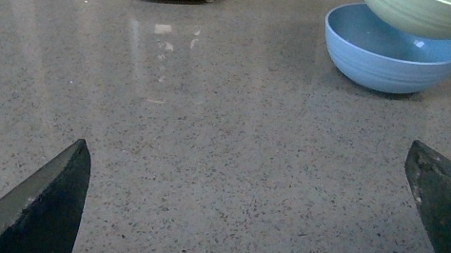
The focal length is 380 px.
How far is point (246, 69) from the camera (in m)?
0.412
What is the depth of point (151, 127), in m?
0.328
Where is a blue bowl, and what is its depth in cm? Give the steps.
Position in the image: (385, 59)
Edge pixels: (325, 31), (447, 75)
Size in the image = √((447 − 325)² + (75 − 31)²) = 130 px
True size ≈ 11.5 cm
Depth = focal length × true size / size in the image = 380 × 11.5 / 130 = 33.6 cm
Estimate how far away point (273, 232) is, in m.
0.246
